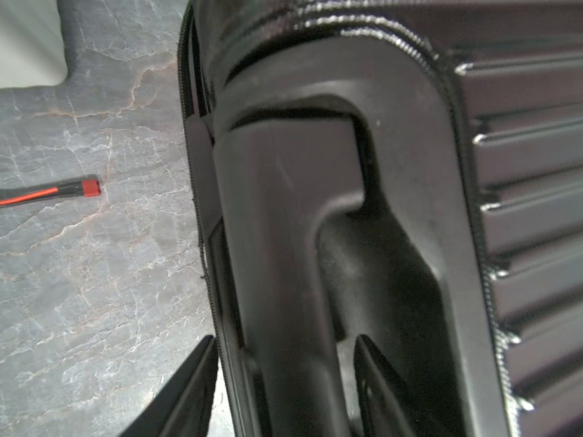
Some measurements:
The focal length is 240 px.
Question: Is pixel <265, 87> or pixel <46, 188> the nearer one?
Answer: pixel <265, 87>

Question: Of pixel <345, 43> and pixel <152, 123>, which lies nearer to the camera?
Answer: pixel <345, 43>

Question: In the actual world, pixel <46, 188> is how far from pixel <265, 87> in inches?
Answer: 9.9

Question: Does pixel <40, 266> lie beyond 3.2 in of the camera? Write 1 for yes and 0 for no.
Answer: 1

